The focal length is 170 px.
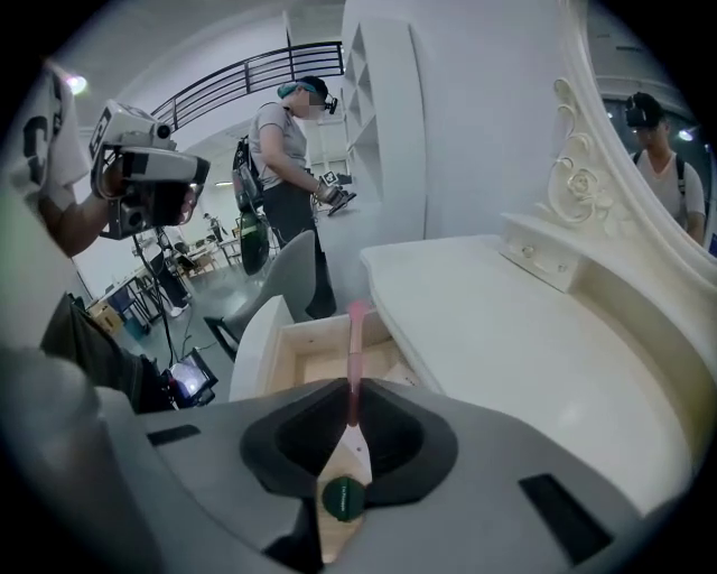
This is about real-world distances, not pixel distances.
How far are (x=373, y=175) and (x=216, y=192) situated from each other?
449.0cm

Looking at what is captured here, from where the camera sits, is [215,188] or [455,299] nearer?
[455,299]

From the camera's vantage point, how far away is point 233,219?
137.21 inches

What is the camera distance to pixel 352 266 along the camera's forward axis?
38.73 inches

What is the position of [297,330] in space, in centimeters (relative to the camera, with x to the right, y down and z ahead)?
(-10.6, 6.3, 29.7)

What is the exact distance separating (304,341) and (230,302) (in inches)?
85.37

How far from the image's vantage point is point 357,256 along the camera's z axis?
0.952 m

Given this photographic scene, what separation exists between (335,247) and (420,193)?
21.62 inches

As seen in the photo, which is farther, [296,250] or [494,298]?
[296,250]

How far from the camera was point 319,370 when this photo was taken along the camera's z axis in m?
0.297

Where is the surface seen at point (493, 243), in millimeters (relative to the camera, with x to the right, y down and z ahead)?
(370, -140, 369)

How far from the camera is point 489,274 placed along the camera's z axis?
0.254 meters

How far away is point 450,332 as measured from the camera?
16.8cm

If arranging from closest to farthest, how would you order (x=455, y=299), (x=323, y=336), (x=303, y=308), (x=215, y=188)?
(x=455, y=299) → (x=323, y=336) → (x=303, y=308) → (x=215, y=188)

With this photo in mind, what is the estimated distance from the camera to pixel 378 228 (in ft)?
2.877

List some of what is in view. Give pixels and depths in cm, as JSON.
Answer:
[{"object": "open wooden drawer", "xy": [299, 350], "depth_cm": 31.9}, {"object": "thin pink stick", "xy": [354, 357], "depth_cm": 12.3}]

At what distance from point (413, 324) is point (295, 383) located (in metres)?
0.236

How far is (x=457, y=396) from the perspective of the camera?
0.370 feet
